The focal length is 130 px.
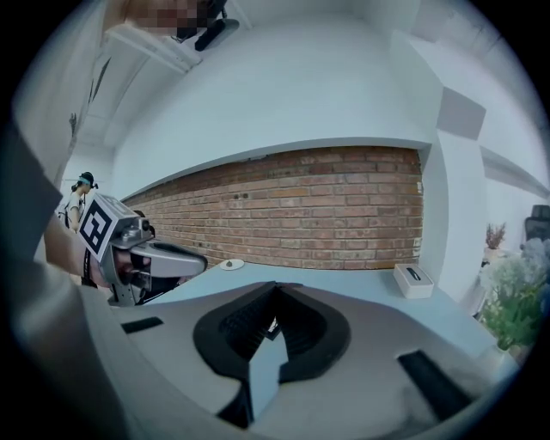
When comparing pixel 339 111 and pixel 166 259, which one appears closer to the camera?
pixel 166 259

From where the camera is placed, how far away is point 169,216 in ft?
3.53

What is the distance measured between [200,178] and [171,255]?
3.135ft

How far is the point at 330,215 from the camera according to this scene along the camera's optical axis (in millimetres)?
654

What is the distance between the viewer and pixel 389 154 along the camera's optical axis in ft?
1.71

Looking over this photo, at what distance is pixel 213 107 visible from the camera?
66.3 centimetres

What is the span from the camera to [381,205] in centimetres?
56.5

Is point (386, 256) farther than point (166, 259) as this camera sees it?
Yes

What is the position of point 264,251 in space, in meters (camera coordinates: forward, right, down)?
(0.786, -0.074, 0.202)

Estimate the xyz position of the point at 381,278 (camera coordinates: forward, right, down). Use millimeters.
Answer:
(494, 513, 293)

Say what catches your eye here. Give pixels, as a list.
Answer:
- white box (413,278)

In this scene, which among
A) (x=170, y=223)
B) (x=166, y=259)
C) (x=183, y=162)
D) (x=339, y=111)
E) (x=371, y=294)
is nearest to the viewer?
(x=166, y=259)

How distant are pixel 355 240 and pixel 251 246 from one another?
615 mm

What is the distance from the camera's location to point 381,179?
1.810ft

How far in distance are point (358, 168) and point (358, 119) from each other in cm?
24.0

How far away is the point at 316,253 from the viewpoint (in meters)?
0.69

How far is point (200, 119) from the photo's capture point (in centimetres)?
70.2

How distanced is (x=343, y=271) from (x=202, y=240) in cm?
101.3
